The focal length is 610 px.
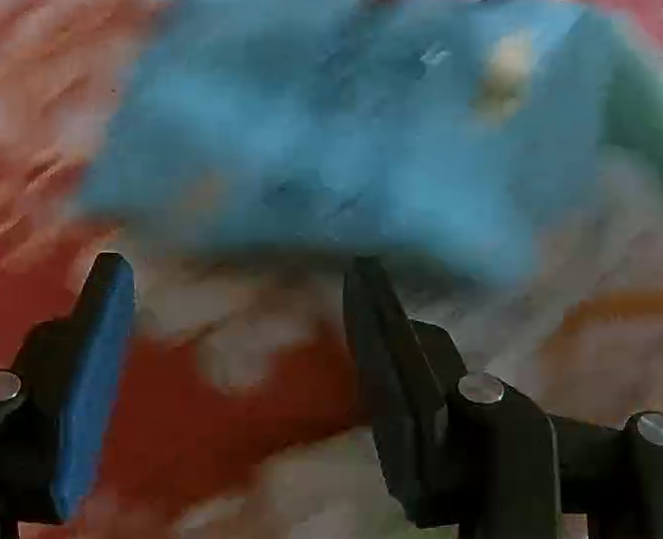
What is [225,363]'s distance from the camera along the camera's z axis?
15.7 cm

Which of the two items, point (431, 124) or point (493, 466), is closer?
point (493, 466)

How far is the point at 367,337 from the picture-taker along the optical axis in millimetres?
104

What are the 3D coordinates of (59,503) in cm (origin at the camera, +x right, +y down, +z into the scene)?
(-3.2, 3.1, 6.9)

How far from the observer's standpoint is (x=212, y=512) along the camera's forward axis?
0.507 feet

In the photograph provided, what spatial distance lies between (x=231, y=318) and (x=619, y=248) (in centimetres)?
10.1

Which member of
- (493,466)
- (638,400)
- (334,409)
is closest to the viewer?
(493,466)

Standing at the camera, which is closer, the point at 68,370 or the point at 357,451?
the point at 68,370

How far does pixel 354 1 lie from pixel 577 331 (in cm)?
11.2

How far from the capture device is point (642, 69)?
0.140m

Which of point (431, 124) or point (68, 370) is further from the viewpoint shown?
point (431, 124)

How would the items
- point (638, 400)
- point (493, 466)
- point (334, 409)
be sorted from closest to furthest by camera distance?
point (493, 466), point (638, 400), point (334, 409)

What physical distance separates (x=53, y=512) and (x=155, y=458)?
0.085m

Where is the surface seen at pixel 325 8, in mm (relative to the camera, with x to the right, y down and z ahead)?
(-1, -73, 162)

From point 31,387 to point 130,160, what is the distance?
0.283 ft

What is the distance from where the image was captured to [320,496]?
0.145m

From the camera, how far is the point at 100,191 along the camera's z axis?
0.149m

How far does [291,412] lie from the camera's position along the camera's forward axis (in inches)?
6.34

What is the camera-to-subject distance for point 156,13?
0.155m

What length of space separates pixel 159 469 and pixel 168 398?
20 mm

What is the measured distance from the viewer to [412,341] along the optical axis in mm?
96

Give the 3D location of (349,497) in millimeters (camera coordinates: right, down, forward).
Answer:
(6, 57, 145)
